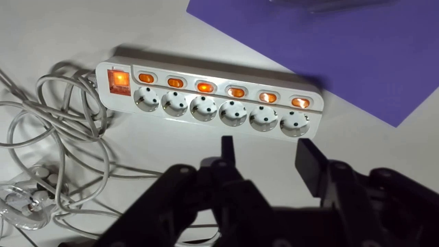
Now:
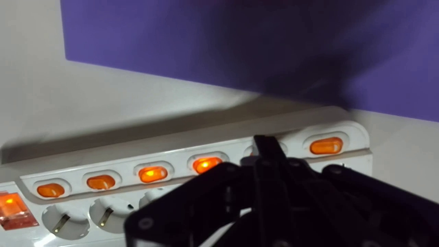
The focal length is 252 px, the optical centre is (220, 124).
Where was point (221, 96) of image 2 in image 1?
[255, 58]
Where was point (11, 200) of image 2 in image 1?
[121, 76]
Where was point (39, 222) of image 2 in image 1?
[131, 94]
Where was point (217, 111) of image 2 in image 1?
[250, 66]
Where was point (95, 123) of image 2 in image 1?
[179, 50]
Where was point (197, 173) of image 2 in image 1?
[228, 95]
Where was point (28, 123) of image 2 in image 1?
[141, 37]
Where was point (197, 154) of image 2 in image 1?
[232, 84]
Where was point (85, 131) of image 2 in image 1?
[170, 52]
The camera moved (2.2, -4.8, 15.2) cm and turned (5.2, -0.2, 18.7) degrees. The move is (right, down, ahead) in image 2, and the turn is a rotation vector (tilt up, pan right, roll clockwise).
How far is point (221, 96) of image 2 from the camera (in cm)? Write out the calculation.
Match in image 1: (255, 58)
Lens distortion: small
With the camera's turn undone = (255, 58) rotated by (-5.2, 0.2, -18.7) degrees = (236, 74)
Parallax in y = 74 − 96 = -22 px
Pixels from centre = 74 − 124 = -50 px
Depth = (focal length × move down − pixels from centre × move ahead) ÷ parallax = (252 × (-4.8) − (-50) × 15.2) ÷ (-22) = (-1209.6 − (-760)) ÷ (-22) = -449.6 ÷ (-22) = 20.4 cm
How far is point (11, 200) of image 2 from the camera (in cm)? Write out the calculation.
Match in image 1: (121, 76)
Lens distortion: small
With the camera's turn undone = (121, 76) rotated by (-5.2, 0.2, -18.7) degrees = (116, 133)
Parallax in x = 116 − 11 = 105 px
Pixels from centre = 116 − 220 = -104 px
Depth = (focal length × move right − pixels from centre × move ahead) ÷ parallax = (252 × 2.2 − (-104) × 15.2) ÷ 105 = (554.4 − (-1580.8)) ÷ 105 = 2135.2 ÷ 105 = 20.3 cm
